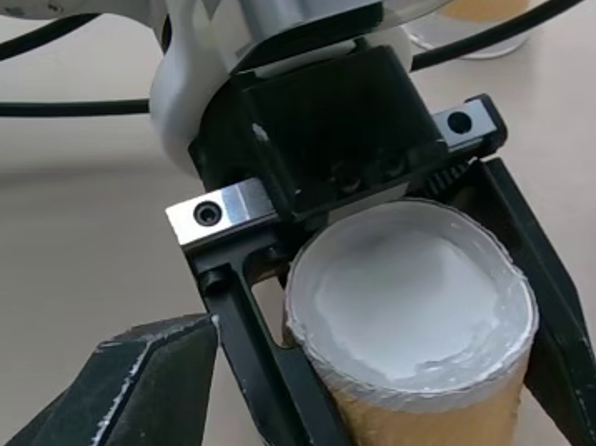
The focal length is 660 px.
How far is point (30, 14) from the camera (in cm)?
20.2
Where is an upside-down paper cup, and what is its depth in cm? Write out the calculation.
Pixel: (408, 388)
Edges: (347, 423), (531, 342)
Apparent size = √((531 - 347)² + (423 - 342)²) = 201 px
Real size ≈ 4.0 cm
Distance = focal length × real size / apparent size = 660 × 4.0 / 201 = 13.1 cm
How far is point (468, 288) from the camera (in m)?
0.139
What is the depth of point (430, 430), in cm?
12.9
